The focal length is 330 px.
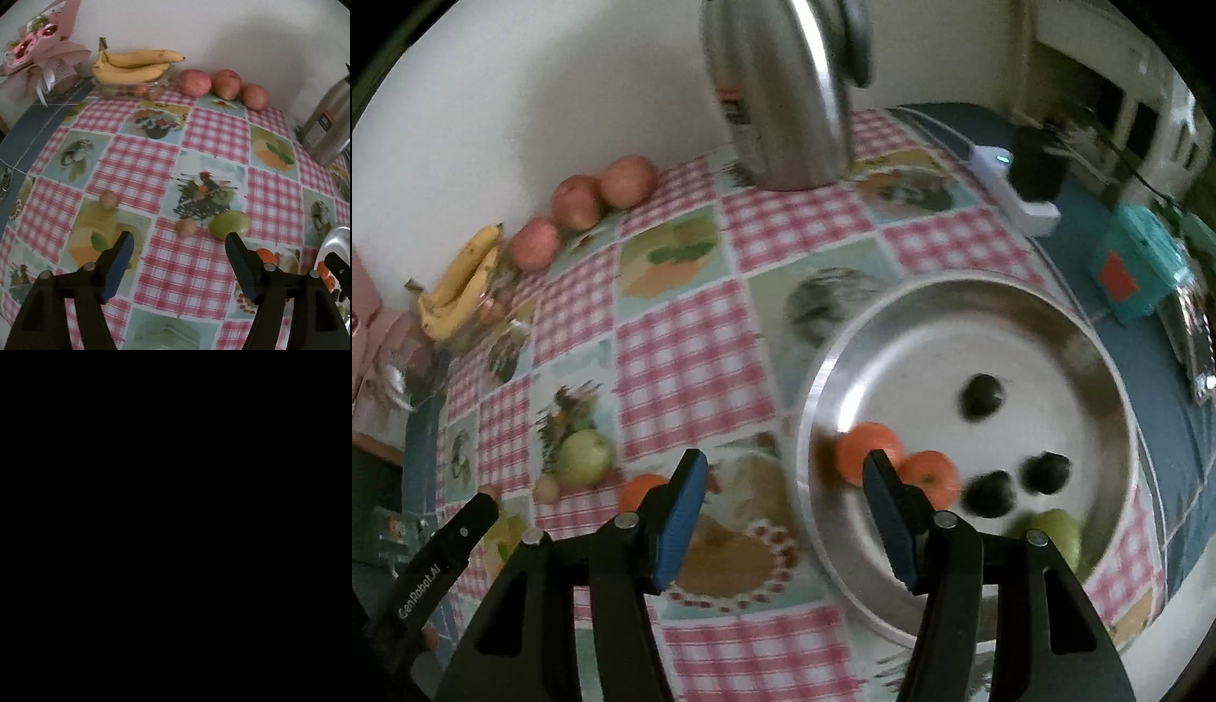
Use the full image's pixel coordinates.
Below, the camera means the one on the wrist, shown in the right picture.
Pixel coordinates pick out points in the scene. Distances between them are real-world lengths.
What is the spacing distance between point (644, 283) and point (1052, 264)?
368 mm

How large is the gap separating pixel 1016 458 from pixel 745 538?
0.176 meters

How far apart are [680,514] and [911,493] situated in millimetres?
67

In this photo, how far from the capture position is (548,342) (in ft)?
0.924

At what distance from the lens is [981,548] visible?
60 millimetres

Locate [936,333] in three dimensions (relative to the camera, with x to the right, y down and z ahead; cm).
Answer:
(10.2, -2.6, 20.2)

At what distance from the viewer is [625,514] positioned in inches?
2.97

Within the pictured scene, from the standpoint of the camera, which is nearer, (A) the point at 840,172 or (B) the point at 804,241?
(B) the point at 804,241

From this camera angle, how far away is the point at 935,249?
232 millimetres

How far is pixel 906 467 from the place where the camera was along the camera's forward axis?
15.8 cm

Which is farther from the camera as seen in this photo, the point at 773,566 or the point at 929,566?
the point at 773,566

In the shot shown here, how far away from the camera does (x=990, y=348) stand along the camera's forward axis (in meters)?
0.193

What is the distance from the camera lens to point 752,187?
307mm

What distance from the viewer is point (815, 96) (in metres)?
0.205

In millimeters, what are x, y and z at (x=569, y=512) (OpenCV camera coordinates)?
(-171, 114, 209)

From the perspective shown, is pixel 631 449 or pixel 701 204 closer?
pixel 631 449

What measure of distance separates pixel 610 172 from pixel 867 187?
292 mm
